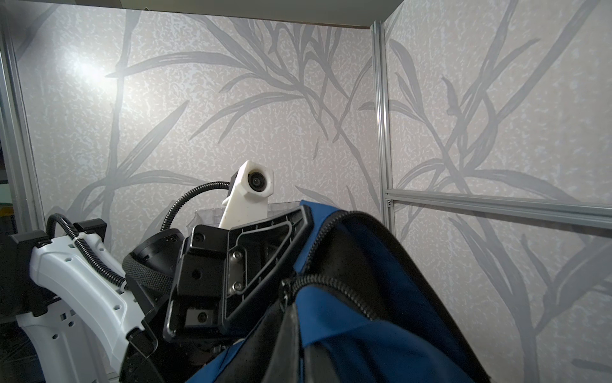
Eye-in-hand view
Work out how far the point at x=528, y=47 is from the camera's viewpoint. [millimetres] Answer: 396mm
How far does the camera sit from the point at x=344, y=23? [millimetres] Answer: 730mm
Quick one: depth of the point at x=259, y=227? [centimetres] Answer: 15.2cm
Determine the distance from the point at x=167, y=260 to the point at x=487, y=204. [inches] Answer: 23.2in
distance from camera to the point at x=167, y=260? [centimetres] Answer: 21.2cm
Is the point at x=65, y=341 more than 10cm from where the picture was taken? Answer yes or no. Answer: Yes
